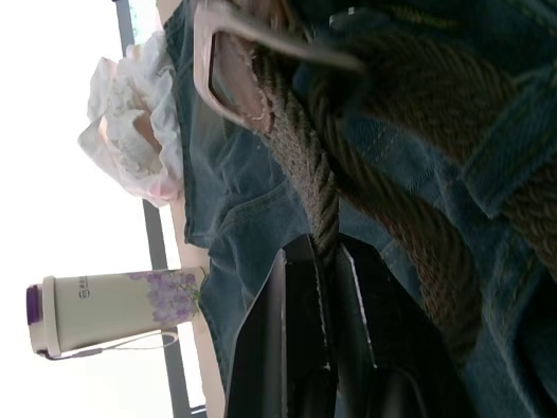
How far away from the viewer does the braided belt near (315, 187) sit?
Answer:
88 millimeters.
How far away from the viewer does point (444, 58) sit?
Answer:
91 millimeters.
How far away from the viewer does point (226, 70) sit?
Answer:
106 millimeters.
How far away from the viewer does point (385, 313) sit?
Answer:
65 millimeters.
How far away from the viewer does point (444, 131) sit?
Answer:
93 millimeters.
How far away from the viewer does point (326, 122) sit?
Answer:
90 millimeters.
